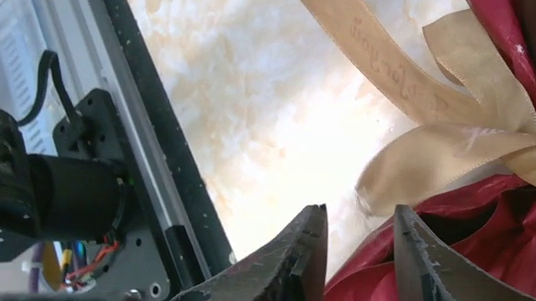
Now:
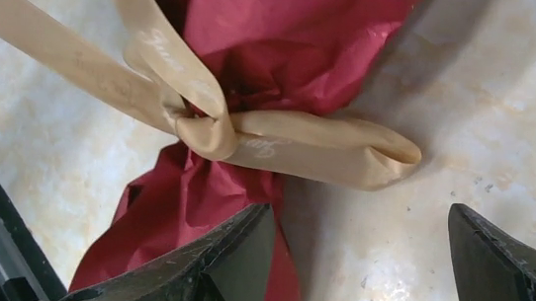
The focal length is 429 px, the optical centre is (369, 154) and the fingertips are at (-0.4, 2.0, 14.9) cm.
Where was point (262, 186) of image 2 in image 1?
out of view
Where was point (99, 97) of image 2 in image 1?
[369, 77]
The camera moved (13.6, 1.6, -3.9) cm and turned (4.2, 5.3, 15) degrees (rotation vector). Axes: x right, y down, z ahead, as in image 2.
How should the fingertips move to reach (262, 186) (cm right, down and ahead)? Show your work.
Match in image 1: out of view, so can't triangulate
Depth ≈ 20.6 cm
Right of the camera = (x - centre x) × depth / focal length = (262 - 369) × 20.6 / 429 = -5.1 cm
Down from the camera = (y - centre y) × depth / focal length = (186 - 154) × 20.6 / 429 = 1.5 cm
Offset = (right, down, depth) - fingertips = (-5.1, 1.5, 20.6) - (-0.4, 2.0, 14.9) = (-4.7, -0.5, 5.7) cm
Between the fingers? no
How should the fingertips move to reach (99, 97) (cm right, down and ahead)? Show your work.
Match in image 1: (369, 77)
Lens distortion: small
Without the rotation = (369, 77) rotated by (-4.2, -5.3, -15) degrees = (314, 116)
Shift in x = 314 - 99 = 215 px
Pixels from centre = 314 - 369 = -55 px
Depth = (focal length × move right - pixels from centre × move ahead) / shift = (429 × 13.6 - (-55) × (-3.9)) / 215 = (5834.4 - 214.5) / 215 = 5619.9 / 215 = 26.1 cm
Right of the camera ≈ -16.6 cm
Down from the camera ≈ -3.6 cm
Offset = (right, down, depth) - fingertips = (-16.6, -3.6, 26.1) - (-0.4, 2.0, 14.9) = (-16.2, -5.6, 11.2) cm
Between the fingers? no
